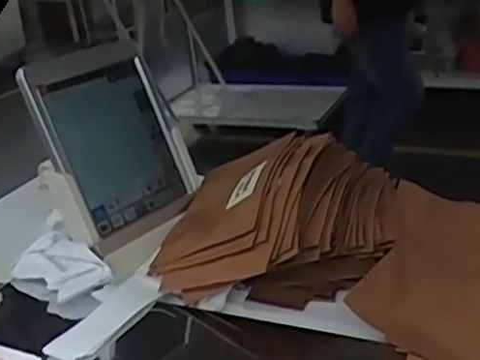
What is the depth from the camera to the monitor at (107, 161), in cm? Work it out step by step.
Opposite edges: (66, 54), (154, 228)
Physical span across the view ≈ 21.7 cm
Span in pixels = √((154 - 66)² + (228 - 54)²) = 195 px
Focal length ≈ 640 px
Distance = focal length · physical span / span in pixels = 640 · 21.7 / 195 = 71.2 cm
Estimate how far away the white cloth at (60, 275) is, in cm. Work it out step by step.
Opposite edges: (25, 250), (100, 303)
Physical span across the view ≈ 9.6 cm
Span in pixels = √((100 - 25)² + (303 - 250)²) = 92 px
Distance = focal length · physical span / span in pixels = 640 · 9.6 / 92 = 66.8 cm
